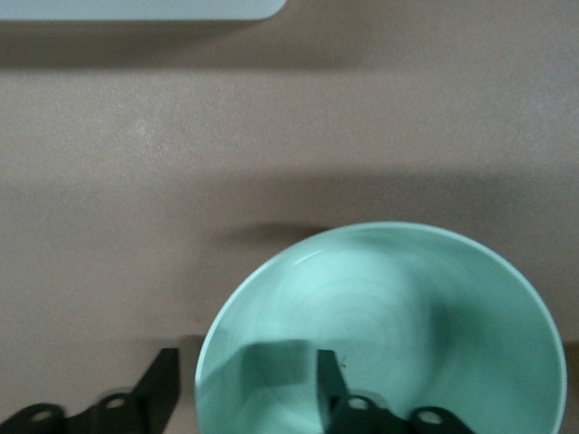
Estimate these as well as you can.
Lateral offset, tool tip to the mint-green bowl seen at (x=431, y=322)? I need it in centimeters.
right by 8.0 cm
